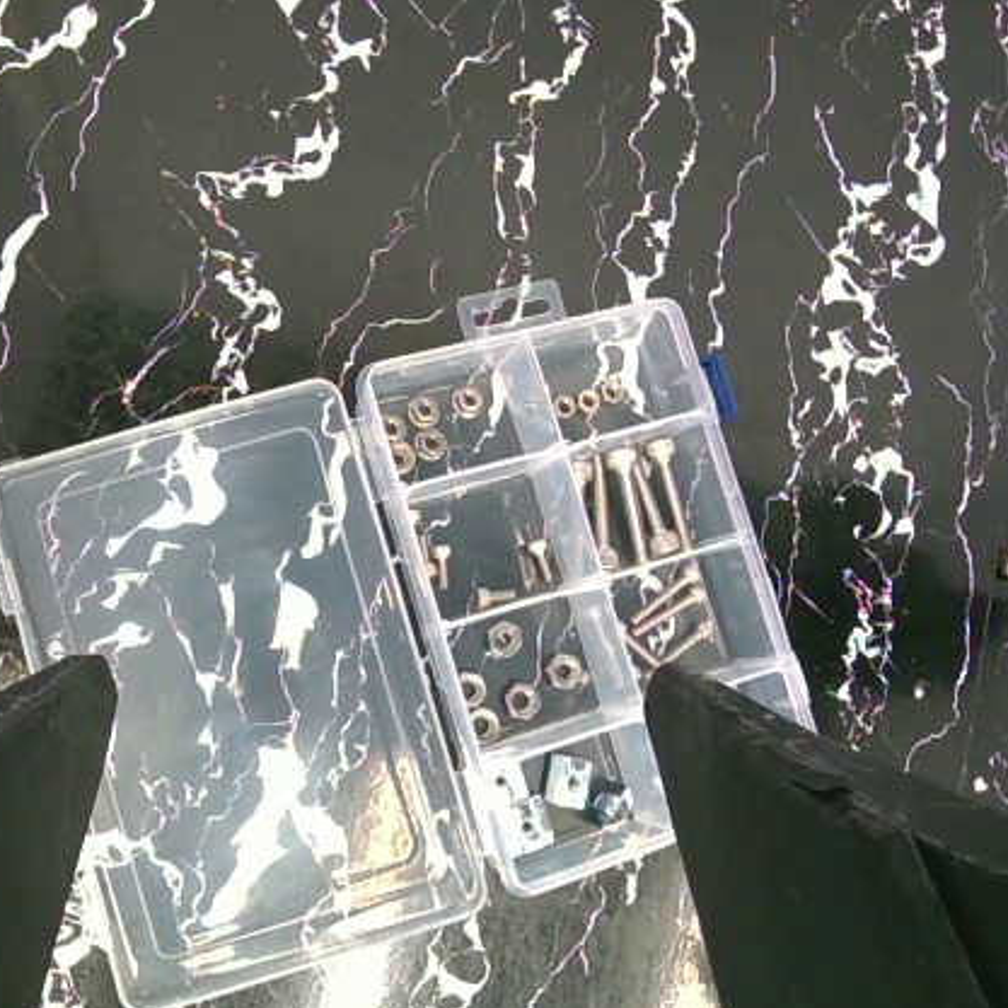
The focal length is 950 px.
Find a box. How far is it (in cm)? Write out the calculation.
Position in the image: (305, 801)
Opposite edges: (315, 384), (482, 904)
Span in the image = √((482 - 315)² + (904 - 384)²) = 546 px
Actual span ≈ 21.2 cm
Distance from the camera = focal length × actual span / span in the image = 950 × 21.2 / 546 = 36.9 cm
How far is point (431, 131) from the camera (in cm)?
40.0
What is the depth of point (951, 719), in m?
0.41
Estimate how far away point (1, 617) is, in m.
0.34
